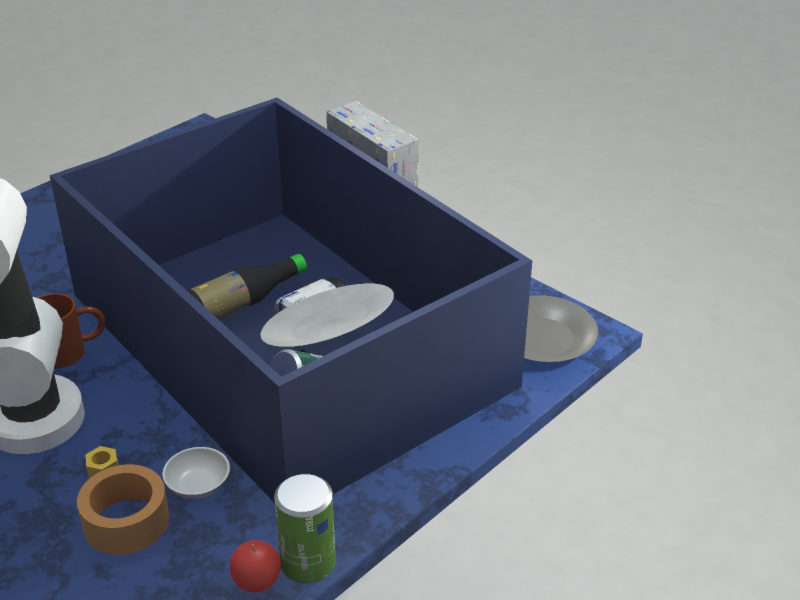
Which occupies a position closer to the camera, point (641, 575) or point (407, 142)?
point (407, 142)

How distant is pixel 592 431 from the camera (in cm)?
278.5

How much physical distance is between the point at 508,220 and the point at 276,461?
2250 mm

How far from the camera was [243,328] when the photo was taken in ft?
5.684

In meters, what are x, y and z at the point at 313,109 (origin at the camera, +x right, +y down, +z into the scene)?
(-0.313, -0.690, 4.132)

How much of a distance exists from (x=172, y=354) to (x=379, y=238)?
39.0 cm

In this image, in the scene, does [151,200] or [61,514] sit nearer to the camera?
[61,514]

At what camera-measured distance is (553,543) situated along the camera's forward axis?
250.1 centimetres

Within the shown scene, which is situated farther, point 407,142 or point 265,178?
point 265,178

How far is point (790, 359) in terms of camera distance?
3.005 meters

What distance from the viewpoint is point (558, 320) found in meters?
1.746

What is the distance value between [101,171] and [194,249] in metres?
0.241

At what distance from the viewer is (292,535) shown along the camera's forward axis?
4.255 feet

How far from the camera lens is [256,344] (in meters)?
1.702

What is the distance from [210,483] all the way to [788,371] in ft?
6.400

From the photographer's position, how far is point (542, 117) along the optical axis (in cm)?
408.4

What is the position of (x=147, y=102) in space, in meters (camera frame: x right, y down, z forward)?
(-0.924, -0.723, 4.175)
